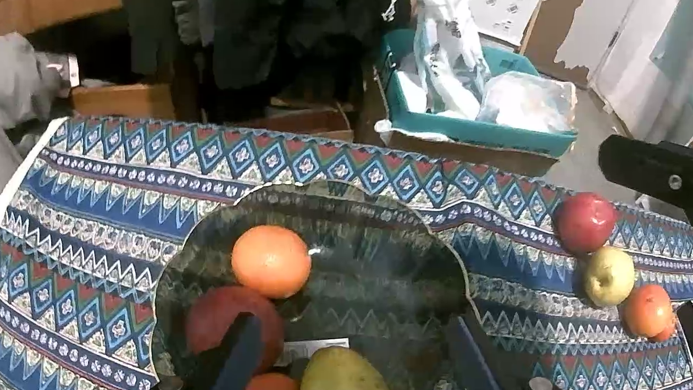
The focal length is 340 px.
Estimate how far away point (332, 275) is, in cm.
29.9
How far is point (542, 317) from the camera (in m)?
0.290
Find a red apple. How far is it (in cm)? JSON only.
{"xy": [583, 218], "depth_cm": 31.3}
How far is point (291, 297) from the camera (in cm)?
28.5
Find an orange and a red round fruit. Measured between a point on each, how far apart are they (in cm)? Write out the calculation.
Orange: at (269, 258), depth ≈ 24.6 cm
Red round fruit: at (214, 310), depth ≈ 20.8 cm
Difference in the image plane ≈ 4.5 cm
Depth difference = 24.6 - 20.8 = 3.8 cm
Distance = √(difference in the image plane² + depth difference²) = √(4.5² + 3.8²) = 5.9 cm
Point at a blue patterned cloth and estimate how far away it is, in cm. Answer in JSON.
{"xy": [80, 300], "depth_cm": 24.2}
